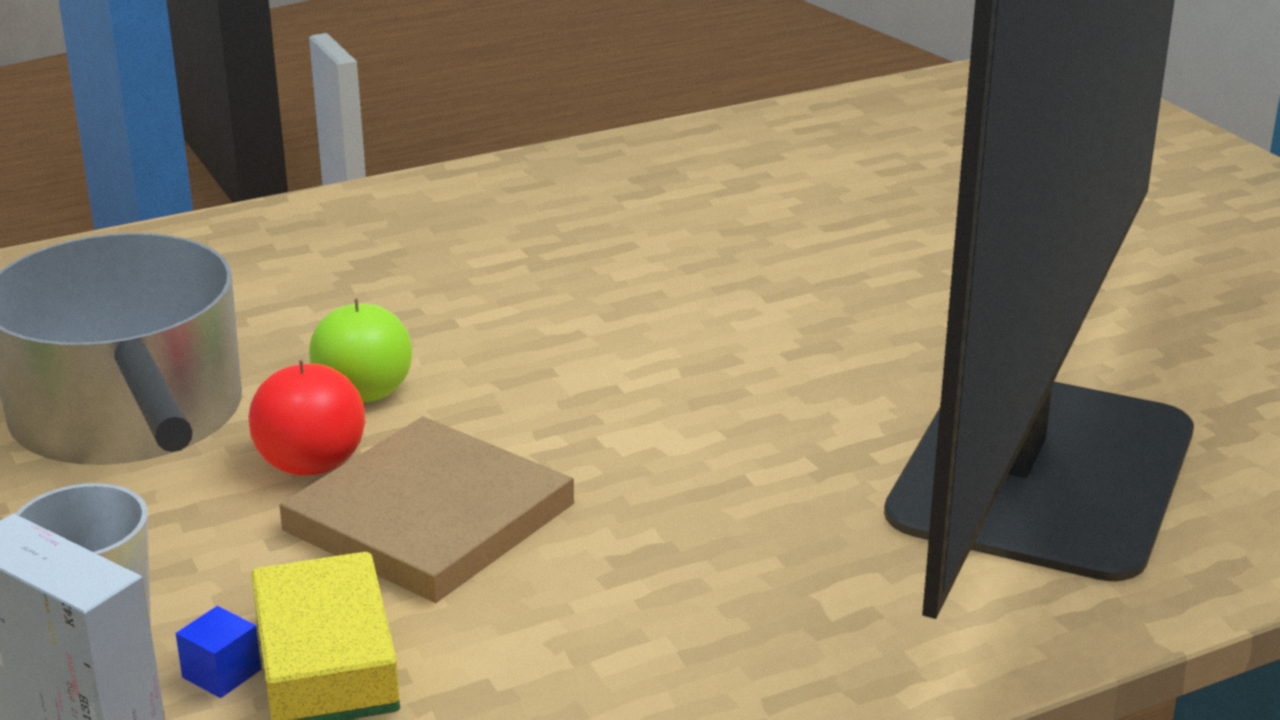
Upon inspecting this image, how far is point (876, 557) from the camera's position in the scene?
1215 millimetres

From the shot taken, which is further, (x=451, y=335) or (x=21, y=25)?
(x=21, y=25)

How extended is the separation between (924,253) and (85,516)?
0.765m

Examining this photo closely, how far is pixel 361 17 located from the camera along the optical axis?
194.44 inches

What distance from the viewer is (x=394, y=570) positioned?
118.4 cm

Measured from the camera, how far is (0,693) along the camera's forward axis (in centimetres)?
95.1

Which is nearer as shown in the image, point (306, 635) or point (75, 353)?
point (306, 635)

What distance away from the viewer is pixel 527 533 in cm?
123.2

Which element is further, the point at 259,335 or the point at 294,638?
the point at 259,335

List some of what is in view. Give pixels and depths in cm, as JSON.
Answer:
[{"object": "pot", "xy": [90, 379], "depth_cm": 127.7}, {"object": "monitor", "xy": [1033, 297], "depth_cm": 110.1}]

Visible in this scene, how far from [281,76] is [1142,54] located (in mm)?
3503

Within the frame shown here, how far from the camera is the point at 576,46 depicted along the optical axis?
4749 mm

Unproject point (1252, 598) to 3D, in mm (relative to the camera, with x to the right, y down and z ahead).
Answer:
(375, 146, 1176)

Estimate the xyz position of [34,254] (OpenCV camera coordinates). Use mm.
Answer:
(-435, -76, 1381)

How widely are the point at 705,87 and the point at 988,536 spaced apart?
337.4cm

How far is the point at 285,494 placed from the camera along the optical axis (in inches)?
50.37

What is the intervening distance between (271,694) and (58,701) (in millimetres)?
158

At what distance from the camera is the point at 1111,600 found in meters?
1.175
